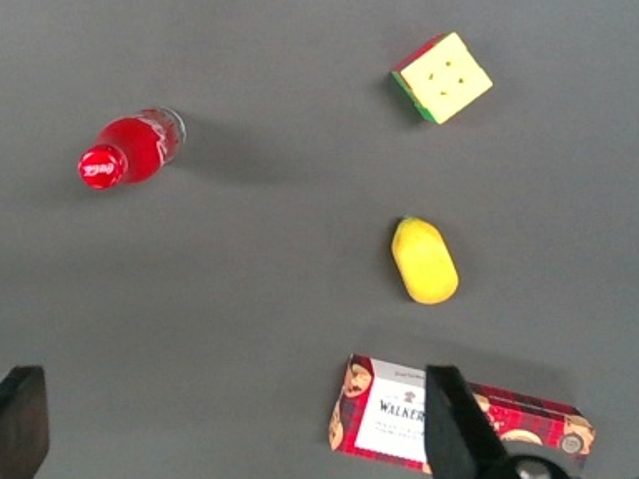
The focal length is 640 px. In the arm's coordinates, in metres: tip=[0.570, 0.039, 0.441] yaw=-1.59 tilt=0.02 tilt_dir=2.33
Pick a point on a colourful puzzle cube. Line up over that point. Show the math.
Colourful puzzle cube: at (440, 77)
Going straight down, the gripper lands at: (267, 145)
Error right in the picture ≈ 0.146 m
Error up in the picture ≈ 0.062 m
Picture right, in the arm's axes = (cos(yaw), sin(yaw)) = (cos(-1.59), sin(-1.59)) = (-0.019, -1.000)
Picture up, in the arm's axes = (-sin(yaw), cos(yaw)) = (1.000, -0.019)
Move = error right × picture right + error up × picture up = 0.146 × (-0.019, -1.000) + 0.062 × (1.000, -0.019) = (0.059, -0.147) m
New position = tip + move = (0.570, 0.039) + (0.059, -0.147) = (0.629, -0.108) m
Distance to move = √(0.059² + (-0.147)²) = 0.158 m
Lined up before moving (within 0.02 m)? 0.158 ≥ 0.02, so no
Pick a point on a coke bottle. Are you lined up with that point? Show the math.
Coke bottle: at (133, 147)
Going straight down, the gripper lands at: (267, 145)
Error right in the picture ≈ -0.094 m
Error up in the picture ≈ 0.018 m
Picture right, in the arm's axes = (cos(yaw), sin(yaw)) = (cos(-1.59), sin(-1.59)) = (-0.019, -1.000)
Picture up, in the arm's axes = (-sin(yaw), cos(yaw)) = (1.000, -0.019)
Move = error right × picture right + error up × picture up = -0.094 × (-0.019, -1.000) + 0.018 × (1.000, -0.019) = (0.020, 0.094) m
New position = tip + move = (0.570, 0.039) + (0.020, 0.094) = (0.590, 0.133) m
Distance to move = √(0.020² + 0.094²) = 0.096 m
Lined up (within 0.02 m)? 0.096 ≥ 0.02, so no
